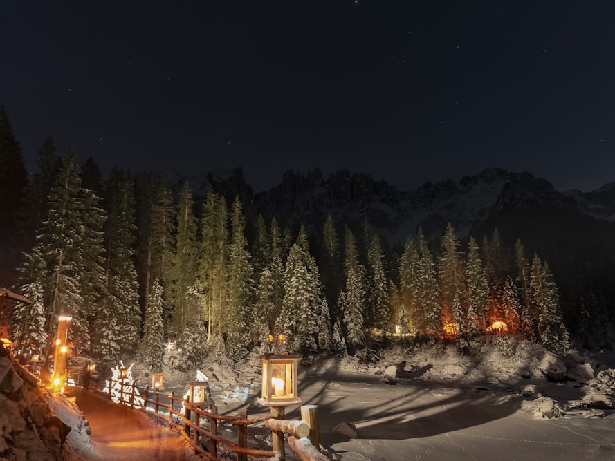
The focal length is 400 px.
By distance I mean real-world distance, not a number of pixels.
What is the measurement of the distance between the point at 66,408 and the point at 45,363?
1015cm

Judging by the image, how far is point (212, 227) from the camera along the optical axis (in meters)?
48.8

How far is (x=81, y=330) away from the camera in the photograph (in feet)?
92.1

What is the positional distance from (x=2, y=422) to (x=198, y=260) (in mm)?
40415

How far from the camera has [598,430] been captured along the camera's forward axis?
2562 centimetres

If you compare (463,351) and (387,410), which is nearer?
(387,410)

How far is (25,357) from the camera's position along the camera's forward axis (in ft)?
82.6

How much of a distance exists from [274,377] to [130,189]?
35365 millimetres

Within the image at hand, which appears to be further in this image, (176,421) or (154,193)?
(154,193)

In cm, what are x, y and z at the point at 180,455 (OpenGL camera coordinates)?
(-396, -698, -1220)

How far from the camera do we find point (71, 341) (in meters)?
27.2

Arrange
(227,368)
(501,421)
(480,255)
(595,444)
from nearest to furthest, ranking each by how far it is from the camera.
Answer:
1. (595,444)
2. (501,421)
3. (227,368)
4. (480,255)

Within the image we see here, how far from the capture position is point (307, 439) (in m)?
6.49

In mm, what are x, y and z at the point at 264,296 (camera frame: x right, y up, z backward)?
(-5183, -7916, -47546)

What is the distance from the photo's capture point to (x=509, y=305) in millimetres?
56624

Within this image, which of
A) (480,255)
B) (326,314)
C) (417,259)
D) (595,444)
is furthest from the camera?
(480,255)

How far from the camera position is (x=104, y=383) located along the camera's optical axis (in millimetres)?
29209

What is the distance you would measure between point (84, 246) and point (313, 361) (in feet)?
88.1

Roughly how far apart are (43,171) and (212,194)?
1912 centimetres

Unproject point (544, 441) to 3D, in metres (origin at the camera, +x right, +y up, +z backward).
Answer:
(13.89, -12.38, -23.70)

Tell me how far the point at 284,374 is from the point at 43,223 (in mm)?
25144

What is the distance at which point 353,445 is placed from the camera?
21364 mm
